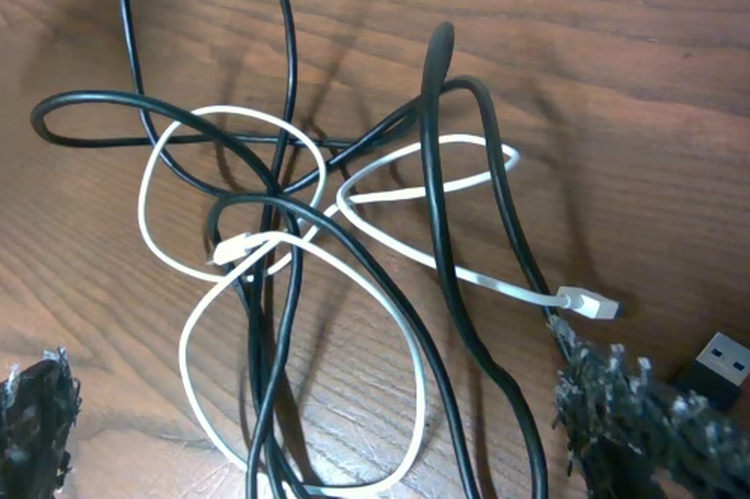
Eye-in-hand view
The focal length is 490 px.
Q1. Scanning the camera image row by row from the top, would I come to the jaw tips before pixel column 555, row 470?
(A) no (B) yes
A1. B

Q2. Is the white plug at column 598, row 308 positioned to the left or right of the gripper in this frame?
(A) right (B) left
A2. A

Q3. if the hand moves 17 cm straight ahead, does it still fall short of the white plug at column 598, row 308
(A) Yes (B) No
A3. B

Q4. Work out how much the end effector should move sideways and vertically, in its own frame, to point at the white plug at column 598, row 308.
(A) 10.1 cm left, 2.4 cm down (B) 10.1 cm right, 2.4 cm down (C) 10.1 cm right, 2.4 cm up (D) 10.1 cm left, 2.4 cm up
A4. B

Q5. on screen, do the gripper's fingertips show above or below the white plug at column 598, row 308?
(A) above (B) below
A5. B

